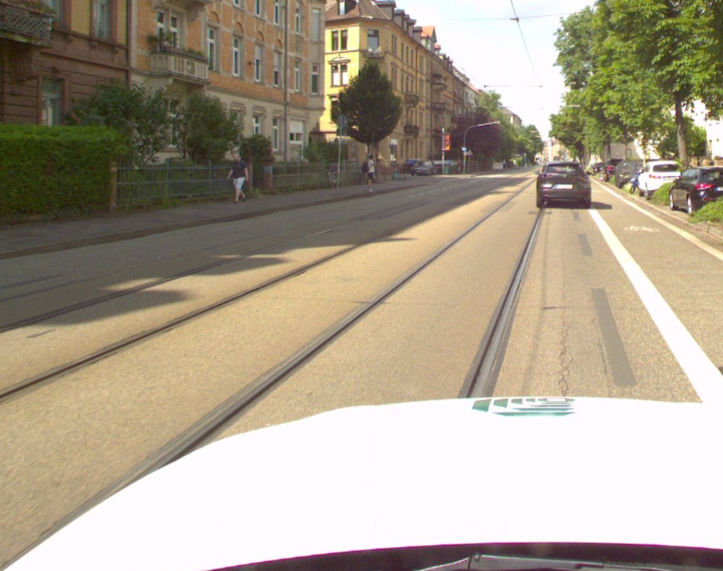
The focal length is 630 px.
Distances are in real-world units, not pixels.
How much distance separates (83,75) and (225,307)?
21.8 m

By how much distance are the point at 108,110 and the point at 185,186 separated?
309 centimetres

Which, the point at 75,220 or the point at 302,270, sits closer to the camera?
the point at 302,270

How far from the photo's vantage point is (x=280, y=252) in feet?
36.1

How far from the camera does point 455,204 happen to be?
2160 cm

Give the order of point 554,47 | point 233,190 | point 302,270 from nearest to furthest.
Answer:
point 302,270
point 233,190
point 554,47

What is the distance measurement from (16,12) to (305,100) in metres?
23.0

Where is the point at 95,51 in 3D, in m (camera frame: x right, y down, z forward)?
(-9.87, -8.95, 26.04)

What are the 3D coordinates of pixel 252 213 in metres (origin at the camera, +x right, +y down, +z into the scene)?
(-2.99, -2.16, 19.78)

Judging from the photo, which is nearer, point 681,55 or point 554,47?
point 681,55

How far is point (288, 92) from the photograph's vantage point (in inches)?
1629

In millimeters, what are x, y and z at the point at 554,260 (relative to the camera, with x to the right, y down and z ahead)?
(2894, -317, 9175)

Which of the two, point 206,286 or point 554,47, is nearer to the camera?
point 206,286

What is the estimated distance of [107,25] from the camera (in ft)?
87.1

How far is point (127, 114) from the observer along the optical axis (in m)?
21.5

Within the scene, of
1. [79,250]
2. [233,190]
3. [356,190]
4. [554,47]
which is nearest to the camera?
[79,250]

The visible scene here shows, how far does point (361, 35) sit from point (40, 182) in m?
50.5

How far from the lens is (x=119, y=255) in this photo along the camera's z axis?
37.7ft

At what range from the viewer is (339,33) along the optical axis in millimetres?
62636

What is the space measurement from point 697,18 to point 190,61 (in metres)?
21.9

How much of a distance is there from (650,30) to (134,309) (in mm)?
18680

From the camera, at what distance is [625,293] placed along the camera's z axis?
6.81 metres

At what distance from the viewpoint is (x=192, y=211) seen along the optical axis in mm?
19835
